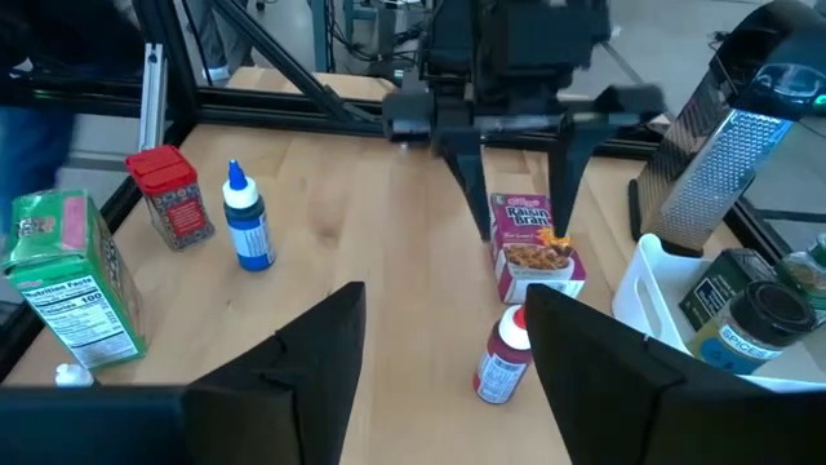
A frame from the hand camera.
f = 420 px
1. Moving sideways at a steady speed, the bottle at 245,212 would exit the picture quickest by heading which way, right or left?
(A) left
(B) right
A
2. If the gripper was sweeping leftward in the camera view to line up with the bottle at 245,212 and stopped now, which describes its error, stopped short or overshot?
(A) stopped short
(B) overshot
A
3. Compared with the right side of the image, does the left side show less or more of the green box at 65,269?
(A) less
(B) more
B
